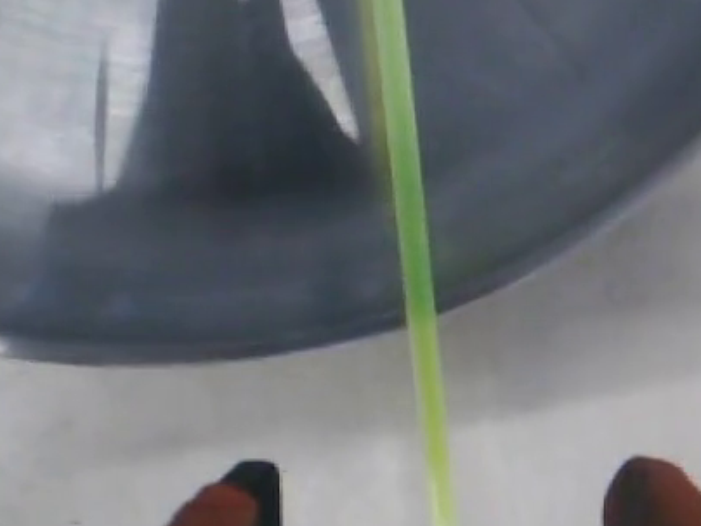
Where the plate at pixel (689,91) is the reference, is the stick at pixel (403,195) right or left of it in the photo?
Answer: left
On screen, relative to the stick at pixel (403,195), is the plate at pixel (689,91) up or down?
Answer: up
